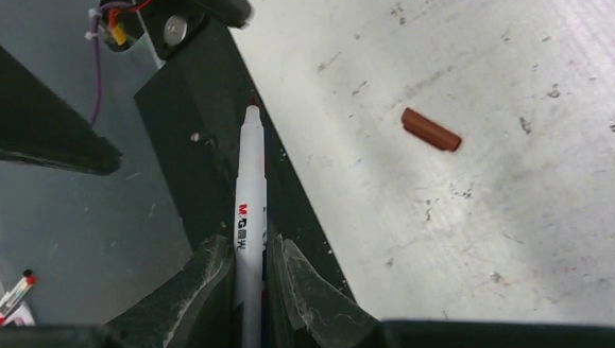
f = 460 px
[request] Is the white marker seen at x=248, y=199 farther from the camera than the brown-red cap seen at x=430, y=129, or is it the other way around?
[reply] the brown-red cap
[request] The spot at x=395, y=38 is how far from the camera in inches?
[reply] 13.2 in
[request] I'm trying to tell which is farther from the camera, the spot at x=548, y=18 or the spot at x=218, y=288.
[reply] the spot at x=548, y=18
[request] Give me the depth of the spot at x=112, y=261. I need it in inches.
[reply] 19.2 in
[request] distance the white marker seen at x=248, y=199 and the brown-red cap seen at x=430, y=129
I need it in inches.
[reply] 7.9 in
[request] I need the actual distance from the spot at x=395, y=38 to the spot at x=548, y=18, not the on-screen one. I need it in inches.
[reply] 3.7 in
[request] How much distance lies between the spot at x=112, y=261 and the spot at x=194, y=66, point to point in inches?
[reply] 9.2 in
